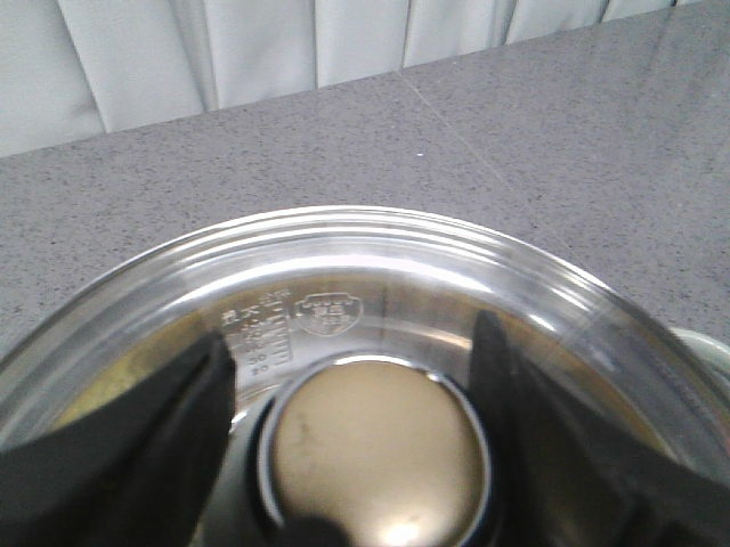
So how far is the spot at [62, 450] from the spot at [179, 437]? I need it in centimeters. 1.8 centimeters.
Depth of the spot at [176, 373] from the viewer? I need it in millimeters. 93 millimeters.
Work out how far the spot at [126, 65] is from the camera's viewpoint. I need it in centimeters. 43.3 centimeters.
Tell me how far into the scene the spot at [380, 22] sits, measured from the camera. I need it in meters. 0.514 meters.
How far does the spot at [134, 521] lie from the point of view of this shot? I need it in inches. 3.0 inches.
